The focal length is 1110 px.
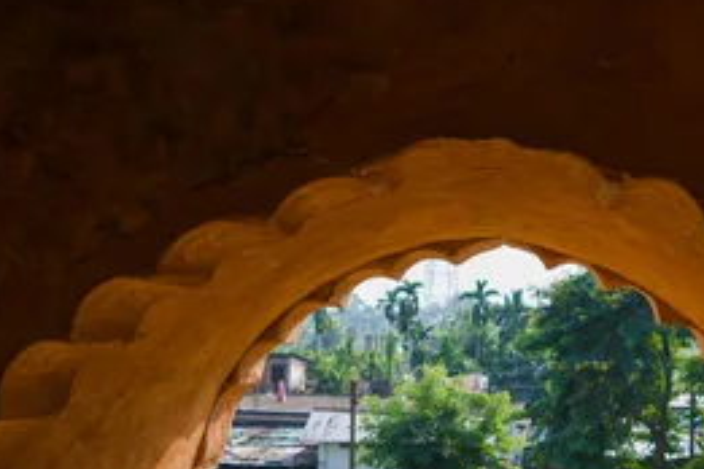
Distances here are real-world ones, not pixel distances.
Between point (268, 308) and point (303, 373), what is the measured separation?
3689 cm

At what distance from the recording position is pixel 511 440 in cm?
2017

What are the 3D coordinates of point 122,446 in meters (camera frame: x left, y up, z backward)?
(0.73, -0.69, -3.77)

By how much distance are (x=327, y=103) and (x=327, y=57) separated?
10 centimetres

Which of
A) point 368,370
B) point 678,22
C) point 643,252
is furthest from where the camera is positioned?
point 368,370

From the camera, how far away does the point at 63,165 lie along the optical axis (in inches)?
99.4

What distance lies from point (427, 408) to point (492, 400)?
1.19 meters

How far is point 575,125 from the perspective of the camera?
93.1 inches

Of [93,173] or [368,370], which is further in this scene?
[368,370]

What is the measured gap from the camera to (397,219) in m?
3.76

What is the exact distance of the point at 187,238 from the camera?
249cm

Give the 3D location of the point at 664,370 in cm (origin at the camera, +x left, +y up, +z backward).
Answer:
(-537, -236, -1856)

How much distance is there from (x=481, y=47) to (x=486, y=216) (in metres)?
1.56

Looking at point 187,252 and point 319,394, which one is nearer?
point 187,252

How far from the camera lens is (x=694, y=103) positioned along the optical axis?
232cm

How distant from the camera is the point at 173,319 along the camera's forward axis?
3.05 meters

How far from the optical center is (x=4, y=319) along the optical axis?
2.51m

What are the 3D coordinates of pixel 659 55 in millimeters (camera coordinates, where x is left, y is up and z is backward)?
(-666, 392, -2346)

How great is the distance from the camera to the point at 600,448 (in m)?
18.7

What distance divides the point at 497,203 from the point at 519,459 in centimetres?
1975

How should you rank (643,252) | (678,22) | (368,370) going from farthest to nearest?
(368,370) → (643,252) → (678,22)

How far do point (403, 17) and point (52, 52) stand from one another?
77 centimetres

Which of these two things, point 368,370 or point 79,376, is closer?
point 79,376
